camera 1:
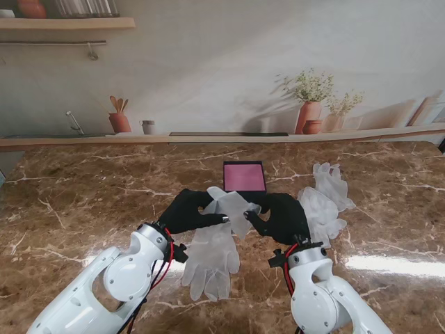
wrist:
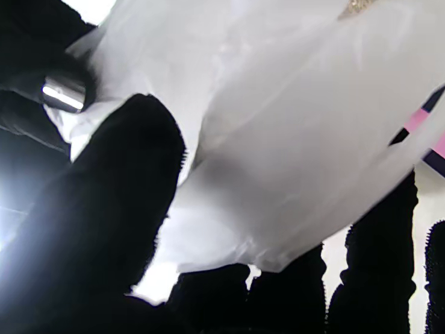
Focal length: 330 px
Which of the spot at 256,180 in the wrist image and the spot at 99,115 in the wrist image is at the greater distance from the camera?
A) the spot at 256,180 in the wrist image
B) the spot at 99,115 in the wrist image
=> B)
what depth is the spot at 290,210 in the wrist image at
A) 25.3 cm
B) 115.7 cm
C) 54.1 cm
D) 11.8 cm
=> D)
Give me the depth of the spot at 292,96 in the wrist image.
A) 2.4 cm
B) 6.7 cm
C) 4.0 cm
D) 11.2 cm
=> D)
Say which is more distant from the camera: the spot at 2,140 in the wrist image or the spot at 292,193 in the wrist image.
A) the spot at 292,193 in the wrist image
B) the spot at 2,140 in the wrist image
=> B)
